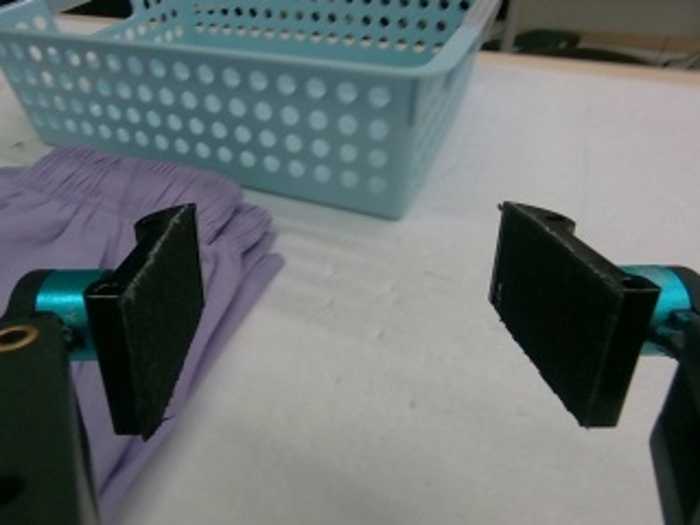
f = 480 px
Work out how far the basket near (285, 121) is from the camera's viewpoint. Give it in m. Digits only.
0.233

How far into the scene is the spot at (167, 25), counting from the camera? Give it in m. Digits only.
0.411

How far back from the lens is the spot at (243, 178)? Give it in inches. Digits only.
10.6

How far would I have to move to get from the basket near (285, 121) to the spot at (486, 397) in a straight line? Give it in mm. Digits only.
154

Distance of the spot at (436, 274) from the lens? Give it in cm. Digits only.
22.6

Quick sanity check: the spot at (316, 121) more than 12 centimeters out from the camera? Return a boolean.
True

